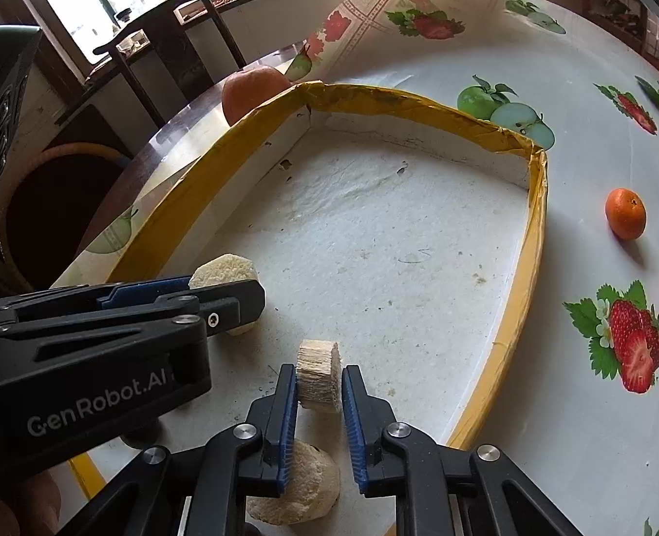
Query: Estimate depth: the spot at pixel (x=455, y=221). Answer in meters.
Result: 0.16 meters.
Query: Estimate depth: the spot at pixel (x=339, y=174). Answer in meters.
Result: 0.20 meters.
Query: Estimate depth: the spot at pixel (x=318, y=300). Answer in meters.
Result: 0.16 meters.
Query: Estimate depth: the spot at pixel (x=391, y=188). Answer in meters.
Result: 0.19 meters.
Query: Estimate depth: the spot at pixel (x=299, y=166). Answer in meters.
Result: 0.21 meters.
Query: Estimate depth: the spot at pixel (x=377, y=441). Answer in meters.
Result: 0.07 meters.
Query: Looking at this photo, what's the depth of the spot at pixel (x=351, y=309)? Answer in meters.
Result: 0.15 meters.
